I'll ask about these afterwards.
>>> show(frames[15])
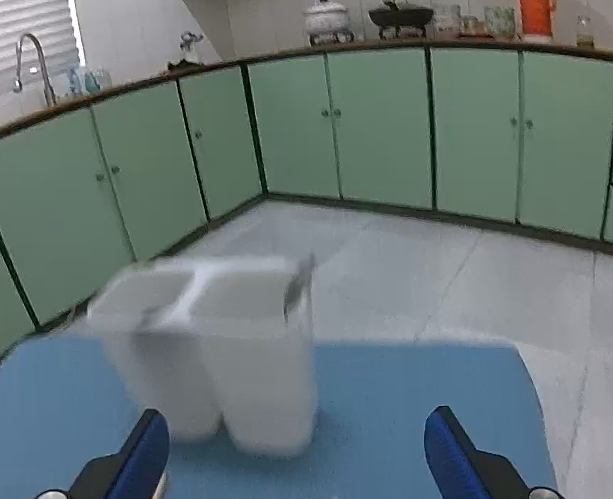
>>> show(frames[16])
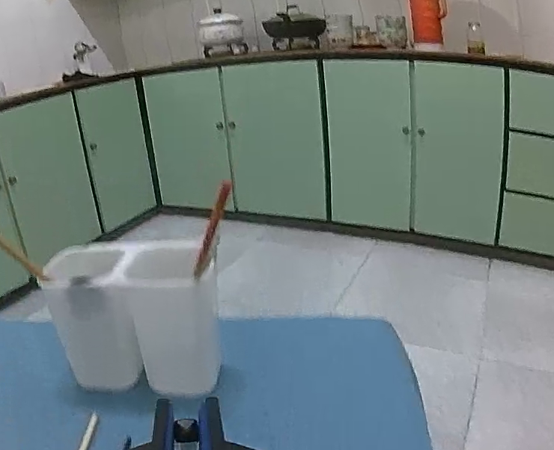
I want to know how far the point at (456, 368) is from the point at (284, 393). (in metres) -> 0.94 m
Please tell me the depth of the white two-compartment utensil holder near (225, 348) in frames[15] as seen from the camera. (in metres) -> 0.25 m
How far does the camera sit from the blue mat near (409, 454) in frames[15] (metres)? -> 0.28 m
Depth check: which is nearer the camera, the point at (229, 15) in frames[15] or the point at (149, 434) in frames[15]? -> the point at (149, 434) in frames[15]
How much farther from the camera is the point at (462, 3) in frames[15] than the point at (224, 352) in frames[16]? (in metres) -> 1.37 m
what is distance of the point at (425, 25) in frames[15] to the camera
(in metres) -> 1.76 m
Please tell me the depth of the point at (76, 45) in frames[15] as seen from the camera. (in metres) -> 1.79 m
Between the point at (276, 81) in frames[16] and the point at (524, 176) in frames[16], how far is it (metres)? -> 1.07 m
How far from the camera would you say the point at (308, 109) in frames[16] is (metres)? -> 1.88 m
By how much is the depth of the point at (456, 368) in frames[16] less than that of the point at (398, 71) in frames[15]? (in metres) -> 0.49 m
